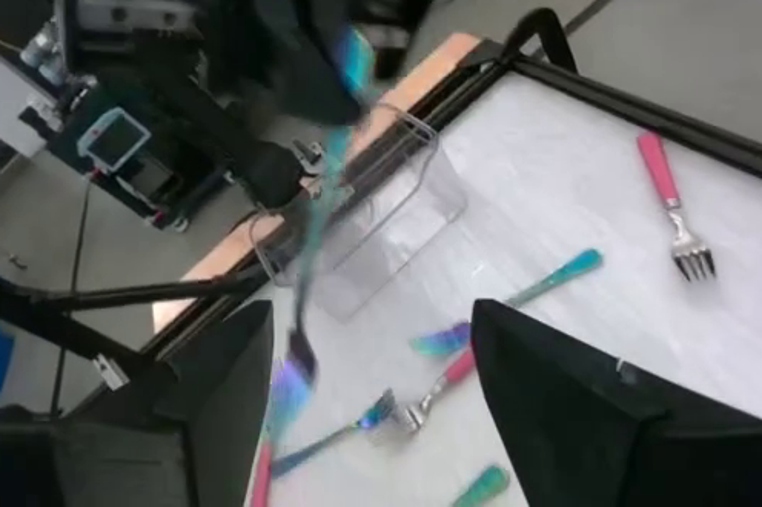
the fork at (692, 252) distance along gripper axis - 0.290 m.
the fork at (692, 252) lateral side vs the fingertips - Right.
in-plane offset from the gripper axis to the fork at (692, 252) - 0.303 m right, then 0.107 m down.
